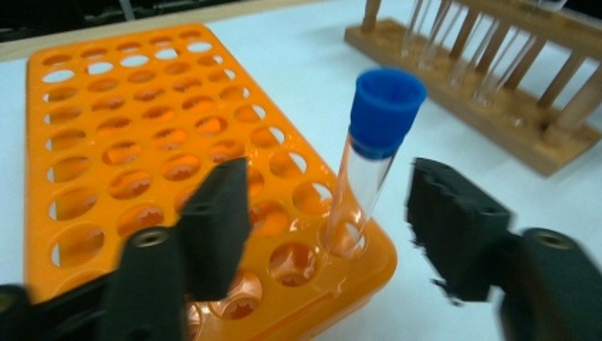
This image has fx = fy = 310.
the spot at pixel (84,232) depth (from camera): 121 millimeters
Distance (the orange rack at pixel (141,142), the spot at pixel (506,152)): 252 millimeters
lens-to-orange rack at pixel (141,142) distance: 155 millimeters
